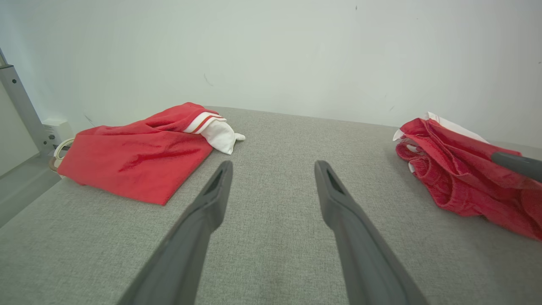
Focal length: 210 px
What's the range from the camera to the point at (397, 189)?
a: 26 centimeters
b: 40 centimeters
a
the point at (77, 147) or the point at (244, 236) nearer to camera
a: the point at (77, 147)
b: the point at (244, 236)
b
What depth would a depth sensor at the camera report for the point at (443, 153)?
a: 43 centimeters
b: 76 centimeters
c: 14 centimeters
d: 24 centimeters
d
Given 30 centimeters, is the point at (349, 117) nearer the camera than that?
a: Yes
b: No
b
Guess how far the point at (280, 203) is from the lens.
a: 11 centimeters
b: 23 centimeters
b
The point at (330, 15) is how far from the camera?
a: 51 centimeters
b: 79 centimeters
a
